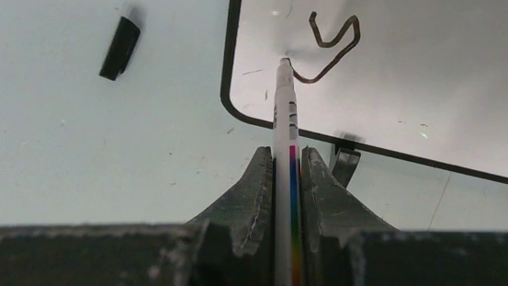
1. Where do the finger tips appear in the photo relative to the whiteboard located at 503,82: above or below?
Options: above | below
below
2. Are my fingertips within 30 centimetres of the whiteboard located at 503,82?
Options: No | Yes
Yes
